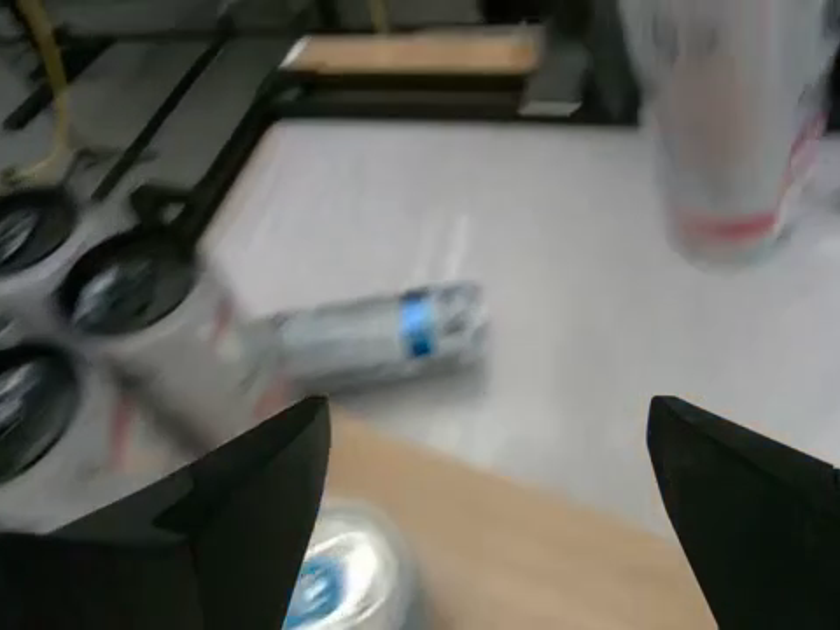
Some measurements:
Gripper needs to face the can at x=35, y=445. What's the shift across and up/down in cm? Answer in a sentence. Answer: For a straight-on approach to the can at x=35, y=445, shift the end effector 13.0 centimetres left and 3.8 centimetres down.
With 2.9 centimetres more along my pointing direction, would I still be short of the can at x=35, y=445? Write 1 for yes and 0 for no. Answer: 1
